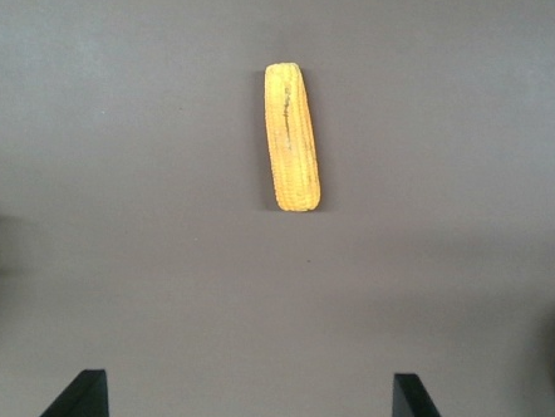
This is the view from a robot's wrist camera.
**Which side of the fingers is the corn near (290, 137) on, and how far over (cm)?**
It's 2 cm to the right.

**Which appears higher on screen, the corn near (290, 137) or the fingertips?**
In the image, the corn near (290, 137) appears higher than the fingertips.

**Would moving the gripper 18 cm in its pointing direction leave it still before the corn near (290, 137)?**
Yes.

